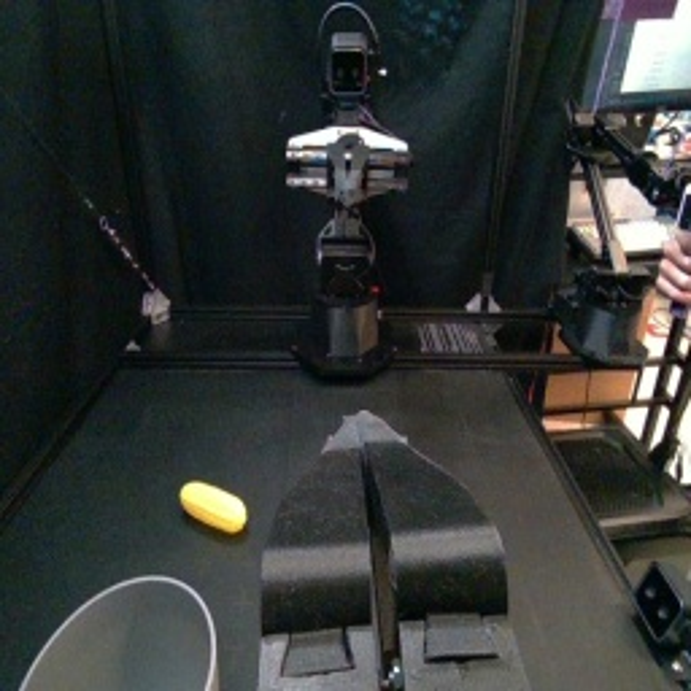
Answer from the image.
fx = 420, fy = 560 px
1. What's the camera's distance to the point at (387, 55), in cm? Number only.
92.3
